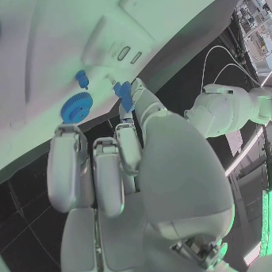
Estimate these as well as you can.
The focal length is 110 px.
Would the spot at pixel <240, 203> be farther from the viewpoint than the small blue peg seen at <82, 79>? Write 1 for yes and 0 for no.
1

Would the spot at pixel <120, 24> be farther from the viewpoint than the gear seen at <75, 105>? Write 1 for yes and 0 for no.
0

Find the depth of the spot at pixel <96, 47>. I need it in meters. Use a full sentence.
The spot at pixel <96, 47> has a depth from the camera of 0.104 m.

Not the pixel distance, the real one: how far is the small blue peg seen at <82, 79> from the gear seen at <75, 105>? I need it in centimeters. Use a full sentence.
The direct distance between the small blue peg seen at <82, 79> and the gear seen at <75, 105> works out to 4.8 cm.

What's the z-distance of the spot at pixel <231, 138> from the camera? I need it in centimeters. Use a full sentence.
Seen from the camera, the spot at pixel <231, 138> lies at a depth of 83.8 cm.

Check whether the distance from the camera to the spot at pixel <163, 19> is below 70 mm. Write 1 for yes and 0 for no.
0

